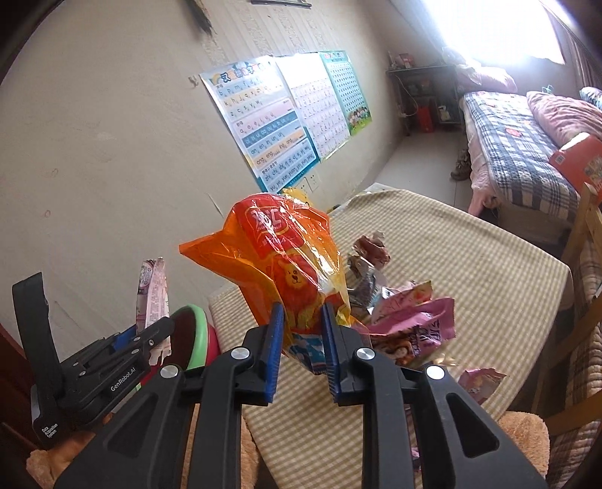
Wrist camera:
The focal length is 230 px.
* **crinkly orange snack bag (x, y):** [280, 271]
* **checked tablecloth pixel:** [470, 271]
